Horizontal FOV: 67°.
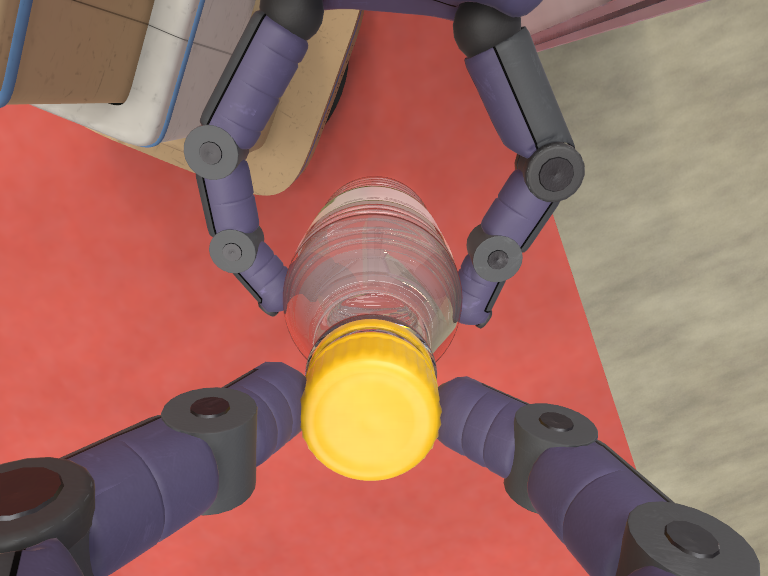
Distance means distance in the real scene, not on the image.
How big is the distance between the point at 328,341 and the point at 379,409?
23 mm

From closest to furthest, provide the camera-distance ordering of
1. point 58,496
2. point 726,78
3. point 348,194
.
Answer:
point 58,496 < point 348,194 < point 726,78

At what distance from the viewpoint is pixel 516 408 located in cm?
12.0

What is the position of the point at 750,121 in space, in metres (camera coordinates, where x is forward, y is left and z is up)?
(1.351, -0.853, 0.388)

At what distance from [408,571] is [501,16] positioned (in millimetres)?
1835

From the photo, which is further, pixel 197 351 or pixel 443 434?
pixel 197 351

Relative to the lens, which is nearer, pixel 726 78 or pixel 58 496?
pixel 58 496

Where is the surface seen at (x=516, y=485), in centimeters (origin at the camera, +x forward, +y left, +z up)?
(11.5, -2.6, -3.9)

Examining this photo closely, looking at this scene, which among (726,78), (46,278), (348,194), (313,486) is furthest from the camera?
(313,486)

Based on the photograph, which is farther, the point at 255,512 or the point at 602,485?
the point at 255,512

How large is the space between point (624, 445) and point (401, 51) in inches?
47.25

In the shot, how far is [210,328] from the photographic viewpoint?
150.0 centimetres

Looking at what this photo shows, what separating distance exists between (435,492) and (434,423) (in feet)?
5.386

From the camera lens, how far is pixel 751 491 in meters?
1.668

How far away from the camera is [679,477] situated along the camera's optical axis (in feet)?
5.419

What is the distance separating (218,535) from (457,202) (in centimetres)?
118.3

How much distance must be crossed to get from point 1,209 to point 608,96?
4.796 feet

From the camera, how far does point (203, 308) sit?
4.867 feet

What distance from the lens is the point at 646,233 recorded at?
1.431 m

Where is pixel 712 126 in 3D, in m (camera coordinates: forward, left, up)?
(1.354, -0.766, 0.377)

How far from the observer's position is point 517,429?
114 millimetres

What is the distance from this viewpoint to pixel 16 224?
4.634ft

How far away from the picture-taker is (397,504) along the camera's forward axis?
1673mm
